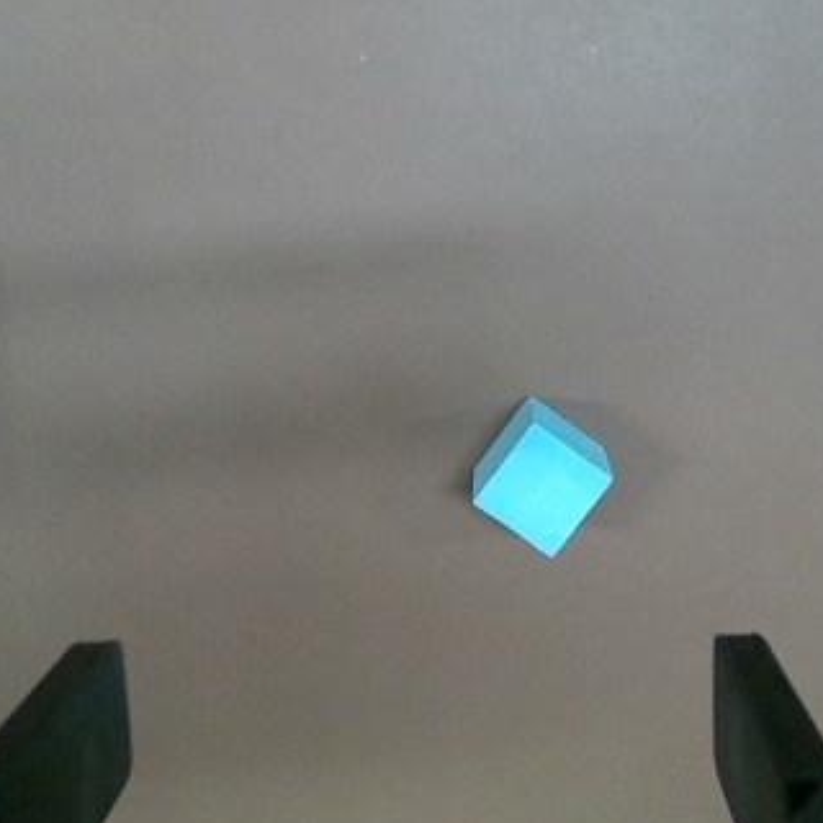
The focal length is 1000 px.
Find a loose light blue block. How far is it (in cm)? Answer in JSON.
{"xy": [541, 479], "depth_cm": 57.4}
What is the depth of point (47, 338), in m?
0.622
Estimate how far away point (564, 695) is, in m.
0.658
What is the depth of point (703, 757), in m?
0.663
